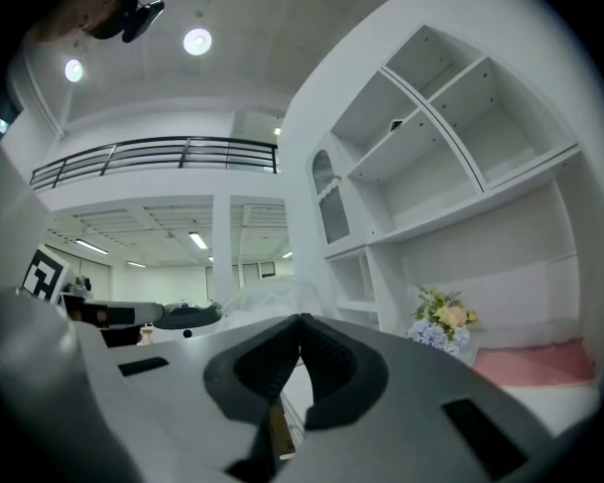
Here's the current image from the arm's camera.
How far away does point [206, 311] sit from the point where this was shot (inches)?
31.4 in
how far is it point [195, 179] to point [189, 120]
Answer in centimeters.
179.3 cm
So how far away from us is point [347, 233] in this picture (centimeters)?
62.7 cm
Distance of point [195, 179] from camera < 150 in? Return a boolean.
true
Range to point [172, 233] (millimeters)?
2805 mm
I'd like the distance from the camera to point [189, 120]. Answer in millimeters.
2041 mm
